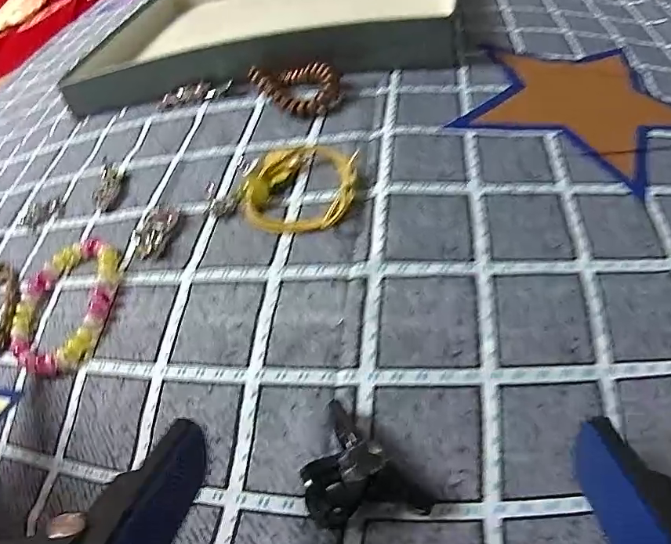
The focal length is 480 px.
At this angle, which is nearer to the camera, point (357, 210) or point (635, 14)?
point (357, 210)

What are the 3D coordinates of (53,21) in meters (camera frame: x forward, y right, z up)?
(1.125, -0.865, 0.751)

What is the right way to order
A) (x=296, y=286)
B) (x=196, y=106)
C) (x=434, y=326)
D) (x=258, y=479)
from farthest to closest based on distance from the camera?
(x=196, y=106) > (x=296, y=286) > (x=434, y=326) > (x=258, y=479)

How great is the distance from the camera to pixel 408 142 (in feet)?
0.739

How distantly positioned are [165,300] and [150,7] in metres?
0.372

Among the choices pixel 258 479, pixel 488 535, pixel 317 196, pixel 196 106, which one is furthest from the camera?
pixel 196 106

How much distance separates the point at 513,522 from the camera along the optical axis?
116 millimetres

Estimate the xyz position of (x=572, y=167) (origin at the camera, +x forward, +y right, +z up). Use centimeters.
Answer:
(19.7, 10.7, 4.9)

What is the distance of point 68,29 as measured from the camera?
1.877ft

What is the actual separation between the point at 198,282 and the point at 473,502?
135 millimetres

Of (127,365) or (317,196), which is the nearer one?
(127,365)

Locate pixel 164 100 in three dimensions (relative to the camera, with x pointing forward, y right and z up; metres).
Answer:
(0.303, -0.120, 0.118)

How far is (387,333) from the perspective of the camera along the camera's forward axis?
6.43 inches

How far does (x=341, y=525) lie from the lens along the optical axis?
0.126 metres

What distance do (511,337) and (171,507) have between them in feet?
0.385

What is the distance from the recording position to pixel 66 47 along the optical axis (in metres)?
0.508

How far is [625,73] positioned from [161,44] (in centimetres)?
37.8

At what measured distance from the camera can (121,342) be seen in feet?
0.607

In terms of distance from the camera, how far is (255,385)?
161 mm

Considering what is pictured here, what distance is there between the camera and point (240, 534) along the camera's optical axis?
0.424ft

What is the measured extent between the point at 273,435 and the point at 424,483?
0.051 metres

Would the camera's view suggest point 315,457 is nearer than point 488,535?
No

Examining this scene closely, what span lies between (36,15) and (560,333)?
1885 millimetres
